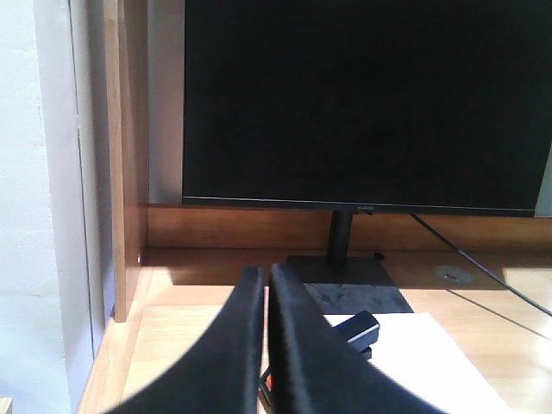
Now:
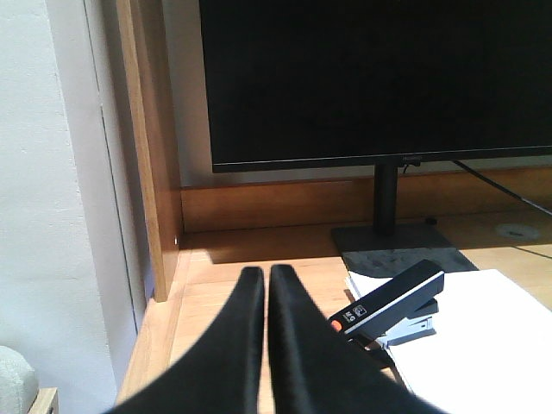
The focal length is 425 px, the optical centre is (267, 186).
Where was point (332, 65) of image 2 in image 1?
[302, 118]
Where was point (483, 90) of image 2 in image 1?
[434, 155]
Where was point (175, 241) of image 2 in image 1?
[138, 259]
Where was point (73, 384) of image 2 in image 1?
[27, 392]
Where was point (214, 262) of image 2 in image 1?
[174, 283]
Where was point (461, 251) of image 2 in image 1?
[401, 291]
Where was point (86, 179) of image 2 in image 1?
[58, 204]
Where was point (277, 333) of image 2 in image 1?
on the gripper
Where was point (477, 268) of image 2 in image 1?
[412, 311]
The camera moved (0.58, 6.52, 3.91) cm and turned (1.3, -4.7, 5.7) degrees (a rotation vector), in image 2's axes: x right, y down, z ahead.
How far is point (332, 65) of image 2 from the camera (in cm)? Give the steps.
Same point in image 1: (302, 118)
Lens distortion: small
Without the rotation = (302, 118) rotated by (-1.3, 4.7, -5.7) degrees = (331, 122)
Disparity in y = 122 - 65 = 57 px
Pixels from centre = 122 - 186 = -64 px
Depth = (focal length * move down - pixels from centre * move ahead) / disparity = (425 * 6.52 - (-64) * 3.91) / 57 = (2771 - (-250.24)) / 57 = 3021.24 / 57 = 53.0 cm
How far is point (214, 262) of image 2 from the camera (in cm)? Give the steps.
Same point in image 1: (174, 283)
Lens distortion: small
Without the rotation = (174, 283) rotated by (-1.3, 4.7, -5.7) degrees = (220, 299)
Disparity in y = 299 - 262 = 37 px
Pixels from centre = 299 - 186 = 113 px
Depth = (focal length * move down - pixels from centre * move ahead) / disparity = (425 * 6.52 - 113 * 3.91) / 37 = (2771 - 441.83) / 37 = 2329.17 / 37 = 63.0 cm
